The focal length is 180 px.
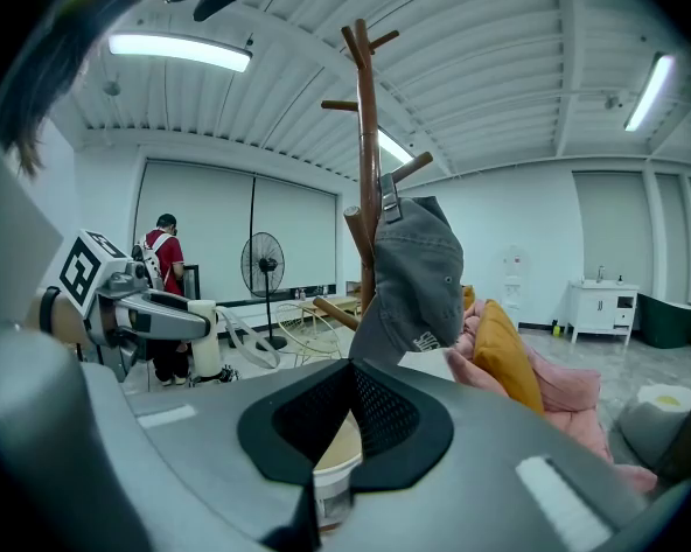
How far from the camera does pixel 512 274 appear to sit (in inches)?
76.84

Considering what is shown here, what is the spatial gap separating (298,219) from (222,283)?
165.1 centimetres

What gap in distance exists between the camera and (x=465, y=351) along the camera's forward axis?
35.3cm

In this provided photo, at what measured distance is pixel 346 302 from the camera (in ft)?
8.557

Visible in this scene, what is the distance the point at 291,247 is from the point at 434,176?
2.980m

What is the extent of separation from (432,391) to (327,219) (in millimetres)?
3636

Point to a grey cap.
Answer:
[418, 272]

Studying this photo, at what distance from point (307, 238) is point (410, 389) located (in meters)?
3.314

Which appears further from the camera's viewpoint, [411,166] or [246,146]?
[246,146]

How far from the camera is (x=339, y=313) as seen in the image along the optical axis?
0.268 m

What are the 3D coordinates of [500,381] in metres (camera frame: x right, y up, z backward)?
(0.291, -0.203, -0.235)

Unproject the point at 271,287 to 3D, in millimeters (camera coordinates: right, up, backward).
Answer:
(-948, -149, -2166)

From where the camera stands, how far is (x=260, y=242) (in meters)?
2.002

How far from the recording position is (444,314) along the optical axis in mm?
161

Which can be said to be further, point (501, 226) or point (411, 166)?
point (501, 226)

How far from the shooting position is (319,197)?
3.333 m

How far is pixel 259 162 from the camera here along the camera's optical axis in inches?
92.54

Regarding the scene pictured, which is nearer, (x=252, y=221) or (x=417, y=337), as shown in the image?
(x=417, y=337)
